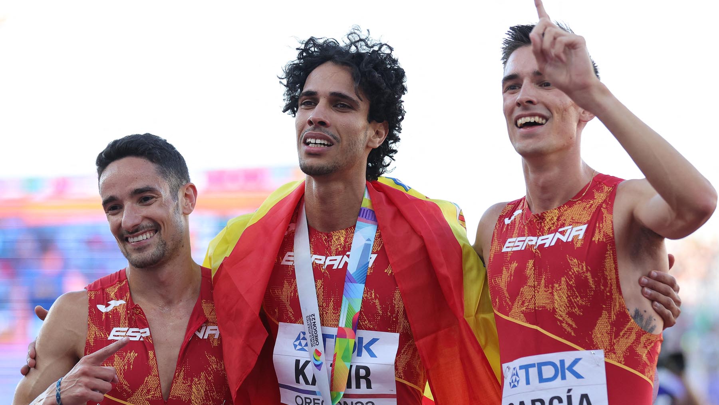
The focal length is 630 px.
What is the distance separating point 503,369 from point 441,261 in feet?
2.38

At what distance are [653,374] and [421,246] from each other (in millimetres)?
1386

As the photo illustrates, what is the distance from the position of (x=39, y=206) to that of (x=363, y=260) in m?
7.93

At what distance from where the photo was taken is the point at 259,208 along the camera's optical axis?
4.21 meters

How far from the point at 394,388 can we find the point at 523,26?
2.12 m

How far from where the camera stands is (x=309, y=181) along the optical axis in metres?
4.04

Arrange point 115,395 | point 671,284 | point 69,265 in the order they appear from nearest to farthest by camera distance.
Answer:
point 671,284, point 115,395, point 69,265

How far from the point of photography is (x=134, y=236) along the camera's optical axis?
3574 mm

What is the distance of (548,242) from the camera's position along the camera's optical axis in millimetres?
3055

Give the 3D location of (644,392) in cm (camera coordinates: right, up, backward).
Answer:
(125, -84, -277)

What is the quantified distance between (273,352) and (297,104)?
1.91 metres

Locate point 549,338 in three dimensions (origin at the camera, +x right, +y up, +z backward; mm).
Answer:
(879, -628, -2918)

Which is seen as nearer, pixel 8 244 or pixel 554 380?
pixel 554 380

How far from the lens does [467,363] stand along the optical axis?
350 centimetres

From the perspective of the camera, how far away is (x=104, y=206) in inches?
144

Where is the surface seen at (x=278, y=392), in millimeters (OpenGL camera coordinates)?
(-472, -1104, -3672)

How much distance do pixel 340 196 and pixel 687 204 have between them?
203cm

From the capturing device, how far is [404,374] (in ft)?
11.4

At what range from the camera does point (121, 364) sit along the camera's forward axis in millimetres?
3387

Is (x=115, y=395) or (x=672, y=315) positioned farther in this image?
(x=115, y=395)

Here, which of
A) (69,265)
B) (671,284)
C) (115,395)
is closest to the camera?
(671,284)

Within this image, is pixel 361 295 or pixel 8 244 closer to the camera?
pixel 361 295

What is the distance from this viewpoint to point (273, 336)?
370 centimetres
